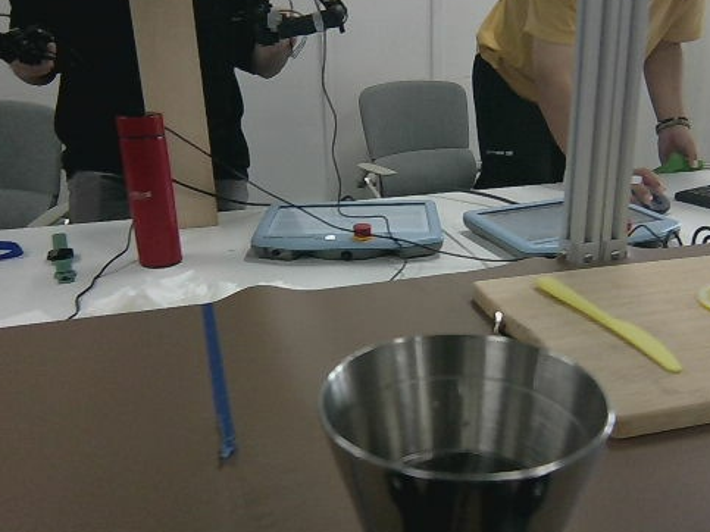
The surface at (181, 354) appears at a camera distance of 0.55 m.
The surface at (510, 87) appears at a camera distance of 1.73 m.
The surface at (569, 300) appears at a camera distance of 0.57 m.
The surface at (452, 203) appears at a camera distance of 1.30 m.
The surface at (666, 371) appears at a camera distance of 0.46 m.
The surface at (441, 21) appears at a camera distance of 2.52 m.
